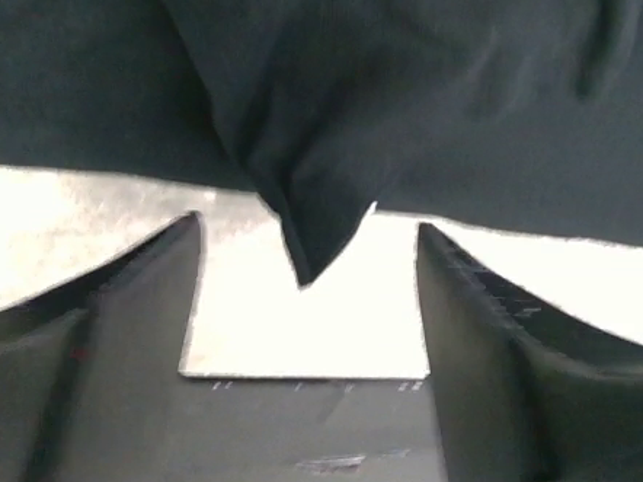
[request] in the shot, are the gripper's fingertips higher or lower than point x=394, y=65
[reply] Lower
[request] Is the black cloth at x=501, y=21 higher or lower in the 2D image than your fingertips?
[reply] Higher
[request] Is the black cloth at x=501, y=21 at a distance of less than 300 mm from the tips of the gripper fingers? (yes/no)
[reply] Yes
